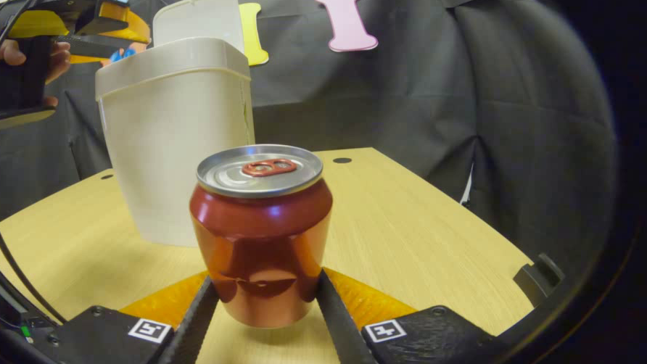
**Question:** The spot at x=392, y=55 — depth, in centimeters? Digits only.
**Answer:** 63.9

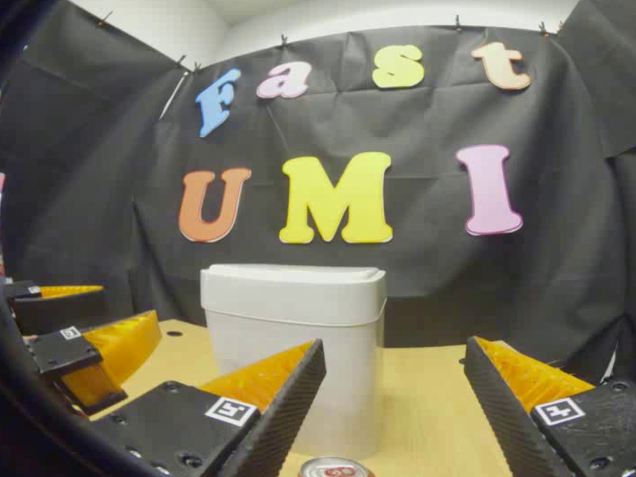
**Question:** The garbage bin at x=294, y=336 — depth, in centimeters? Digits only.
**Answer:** 26.9

